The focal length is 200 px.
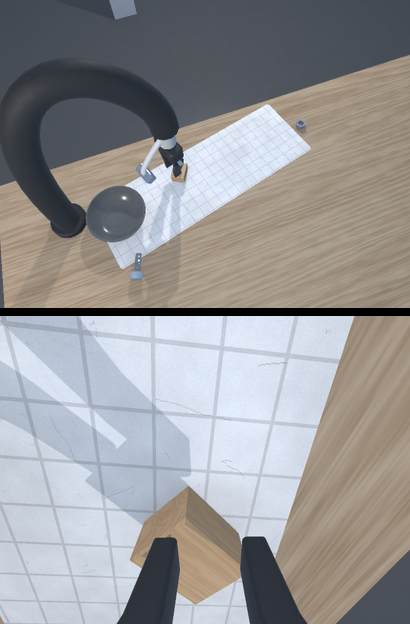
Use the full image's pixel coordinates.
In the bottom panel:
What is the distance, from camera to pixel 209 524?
9.9 centimetres

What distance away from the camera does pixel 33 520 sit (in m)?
0.117

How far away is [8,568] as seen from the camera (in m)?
0.133

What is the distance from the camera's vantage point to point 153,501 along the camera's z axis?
4.51 inches

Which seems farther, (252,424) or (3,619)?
(3,619)

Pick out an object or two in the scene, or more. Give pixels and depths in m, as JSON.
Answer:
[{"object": "block", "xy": [197, 544], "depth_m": 0.089}]

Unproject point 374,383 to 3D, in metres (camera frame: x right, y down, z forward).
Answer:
(0.079, -0.040, 0.092)

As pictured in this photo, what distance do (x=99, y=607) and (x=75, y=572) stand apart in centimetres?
4.0

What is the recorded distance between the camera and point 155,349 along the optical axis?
0.273 feet

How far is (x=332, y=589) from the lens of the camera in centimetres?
15.3

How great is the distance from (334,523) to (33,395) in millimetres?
178

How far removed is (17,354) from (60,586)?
14.6cm

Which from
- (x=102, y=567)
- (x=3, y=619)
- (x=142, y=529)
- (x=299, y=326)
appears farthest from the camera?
(x=3, y=619)

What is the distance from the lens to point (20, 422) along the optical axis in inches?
3.70

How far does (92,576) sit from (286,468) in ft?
0.484

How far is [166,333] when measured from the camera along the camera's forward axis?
0.081m

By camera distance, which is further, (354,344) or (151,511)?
(151,511)

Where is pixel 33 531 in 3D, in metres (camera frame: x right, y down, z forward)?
(-0.105, 0.038, 0.121)
